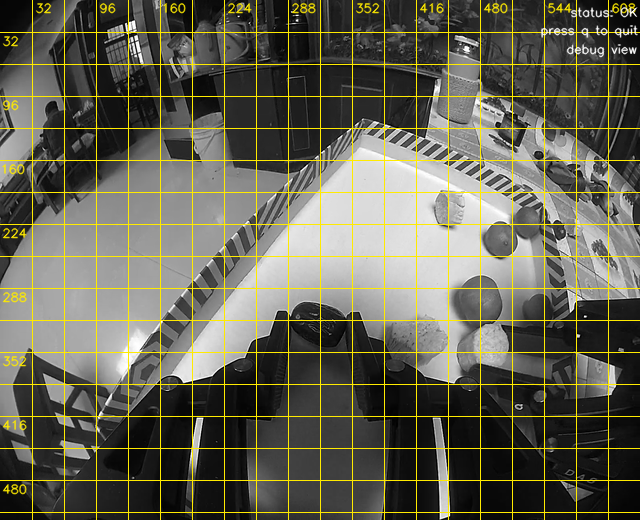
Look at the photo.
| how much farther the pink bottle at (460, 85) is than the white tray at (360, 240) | 13.8 centimeters. |
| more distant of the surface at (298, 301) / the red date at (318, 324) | The surface at (298, 301). |
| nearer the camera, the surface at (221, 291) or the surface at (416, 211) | The surface at (221, 291). |
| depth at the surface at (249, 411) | 6.6 centimeters. |
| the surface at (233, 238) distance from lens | 12.4 centimeters. |
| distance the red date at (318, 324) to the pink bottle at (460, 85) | 48.6 centimeters. |
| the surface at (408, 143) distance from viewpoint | 22.4 centimeters. |
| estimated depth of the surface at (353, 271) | 15.9 centimeters. |
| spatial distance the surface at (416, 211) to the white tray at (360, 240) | 6.5 centimeters. |
